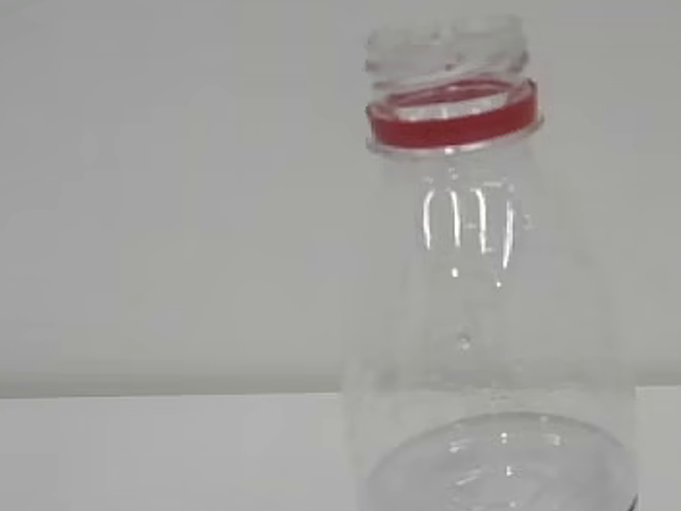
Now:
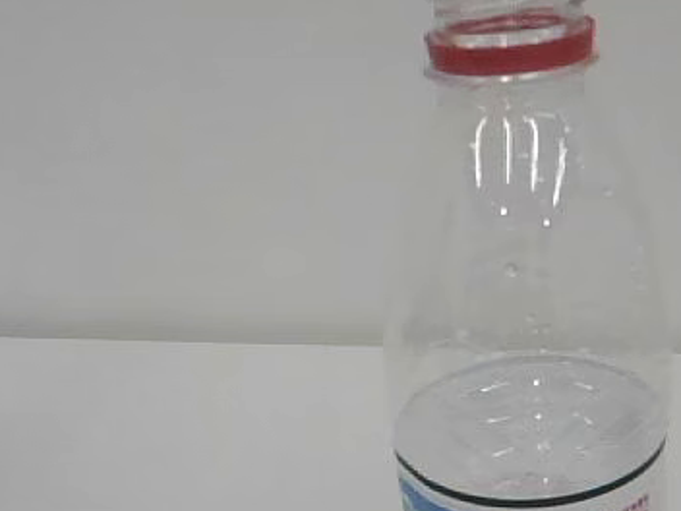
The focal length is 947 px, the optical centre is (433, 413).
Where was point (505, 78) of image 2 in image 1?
[449, 149]
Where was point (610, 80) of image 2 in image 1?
[573, 122]
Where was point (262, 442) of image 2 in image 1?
[241, 499]
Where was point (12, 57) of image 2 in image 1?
out of view
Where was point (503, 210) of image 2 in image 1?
[455, 278]
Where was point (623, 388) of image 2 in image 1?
[588, 450]
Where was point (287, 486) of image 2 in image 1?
out of view
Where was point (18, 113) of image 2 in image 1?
out of view
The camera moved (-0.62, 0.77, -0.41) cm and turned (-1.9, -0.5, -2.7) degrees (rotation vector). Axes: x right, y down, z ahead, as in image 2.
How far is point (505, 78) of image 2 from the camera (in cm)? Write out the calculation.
Match in image 1: (449, 149)
Lens distortion: small
Without the rotation = (449, 149) rotated by (1.9, 0.5, 2.7) degrees = (471, 116)
Shift in y = 116 - 78 = 38 px
Pixels from centre = 116 - 413 = -297 px
Depth = (focal length × move down - pixels from centre × move ahead) / shift = (947 × 0.77 - (-297) × (-0.41)) / 38 = (729.19 - 121.77) / 38 = 607.42 / 38 = 16.0 cm
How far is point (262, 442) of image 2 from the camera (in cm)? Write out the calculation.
Match in image 1: (241, 499)
Lens distortion: small
Without the rotation = (241, 499) rotated by (1.9, 0.5, 2.7) degrees = (247, 458)
Shift in y = 458 - 442 = 16 px
Pixels from centre = 458 - 413 = 45 px
Depth = (focal length × move down - pixels from centre × move ahead) / shift = (947 × 0.77 - 45 × (-0.41)) / 16 = (729.19 - (-18.45)) / 16 = 747.64 / 16 = 46.7 cm
